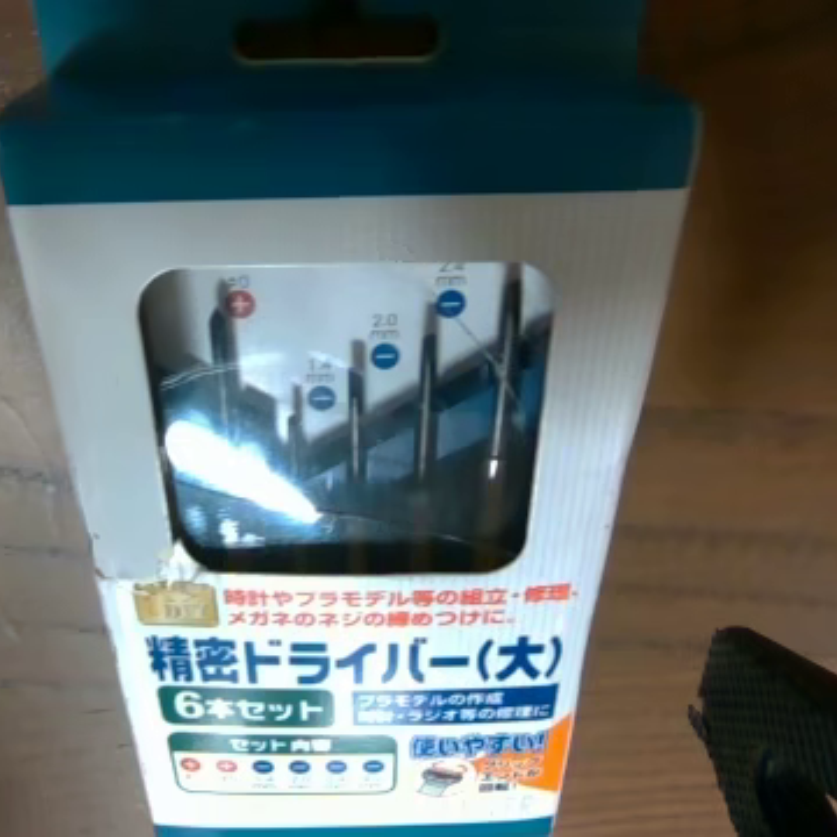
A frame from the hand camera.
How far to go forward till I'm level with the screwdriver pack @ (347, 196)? ~13 millimetres
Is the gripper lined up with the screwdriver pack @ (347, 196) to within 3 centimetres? nope
